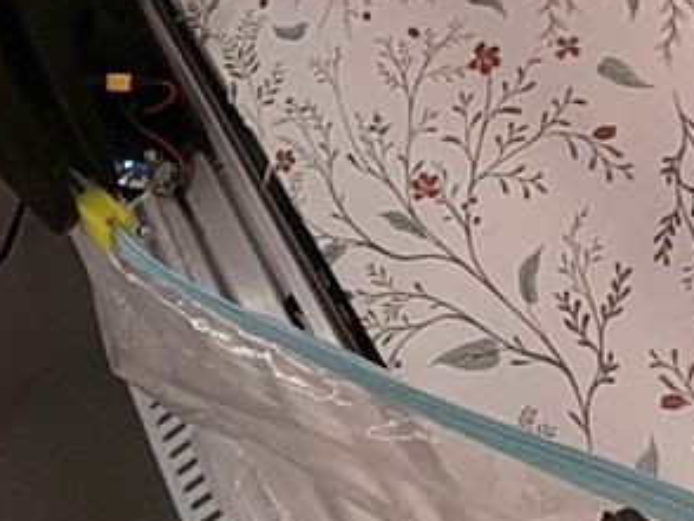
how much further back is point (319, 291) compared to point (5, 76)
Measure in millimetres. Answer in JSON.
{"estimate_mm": 270}
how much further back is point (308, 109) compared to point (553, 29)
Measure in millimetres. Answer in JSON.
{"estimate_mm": 62}
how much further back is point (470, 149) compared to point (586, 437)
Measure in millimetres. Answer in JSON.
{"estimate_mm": 70}
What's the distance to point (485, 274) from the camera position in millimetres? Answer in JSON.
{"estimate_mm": 384}
